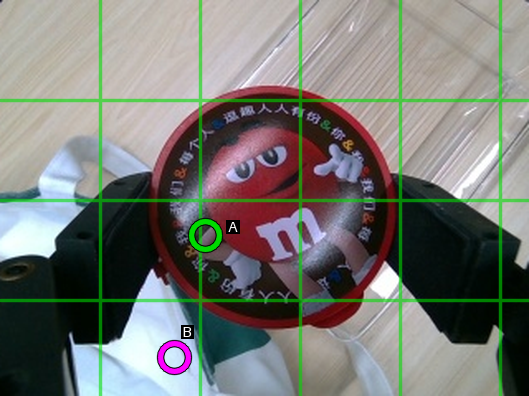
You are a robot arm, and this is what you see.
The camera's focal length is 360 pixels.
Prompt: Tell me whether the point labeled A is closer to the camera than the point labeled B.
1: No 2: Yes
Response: 2: Yes

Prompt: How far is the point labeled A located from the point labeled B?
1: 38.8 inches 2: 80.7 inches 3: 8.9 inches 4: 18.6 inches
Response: 3: 8.9 inches

